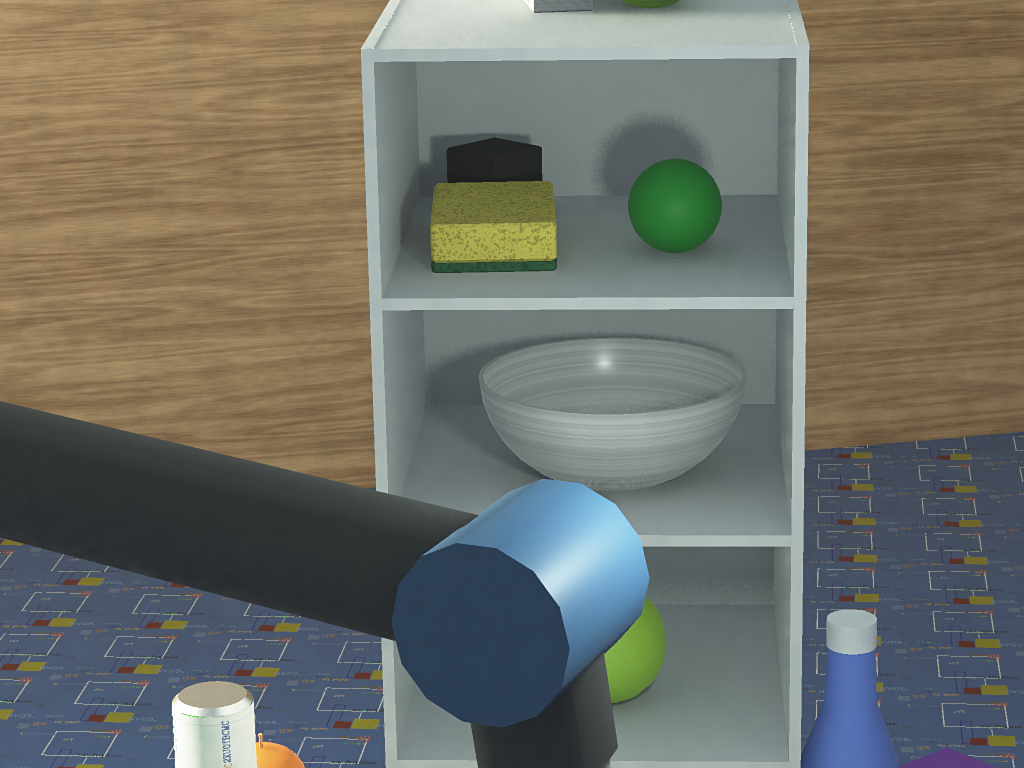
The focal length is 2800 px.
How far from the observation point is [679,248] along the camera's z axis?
1683mm

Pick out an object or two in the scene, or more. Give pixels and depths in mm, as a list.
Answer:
- sponge (493, 227): 1653 mm
- bowl (613, 388): 1810 mm

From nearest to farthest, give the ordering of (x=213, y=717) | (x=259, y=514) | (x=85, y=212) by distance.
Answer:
(x=259, y=514) → (x=213, y=717) → (x=85, y=212)

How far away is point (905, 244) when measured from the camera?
5.189 m

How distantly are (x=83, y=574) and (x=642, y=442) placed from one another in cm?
315.4

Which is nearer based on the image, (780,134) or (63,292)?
(780,134)

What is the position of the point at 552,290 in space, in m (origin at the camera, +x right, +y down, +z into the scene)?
(0.023, -0.054, 1.619)

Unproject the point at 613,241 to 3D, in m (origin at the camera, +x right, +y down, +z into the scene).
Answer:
(0.063, -0.088, 1.728)

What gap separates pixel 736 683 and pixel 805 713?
2336 mm

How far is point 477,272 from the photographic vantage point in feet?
5.452

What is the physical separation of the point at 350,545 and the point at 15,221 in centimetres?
376.3

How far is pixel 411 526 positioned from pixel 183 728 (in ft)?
2.290

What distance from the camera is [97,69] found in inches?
188.51

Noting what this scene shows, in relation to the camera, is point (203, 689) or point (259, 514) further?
point (203, 689)

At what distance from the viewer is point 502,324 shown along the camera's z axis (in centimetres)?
187.8

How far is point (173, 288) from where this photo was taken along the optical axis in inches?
193.84

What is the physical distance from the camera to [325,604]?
117.8 cm

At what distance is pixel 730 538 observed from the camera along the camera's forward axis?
164.0 centimetres
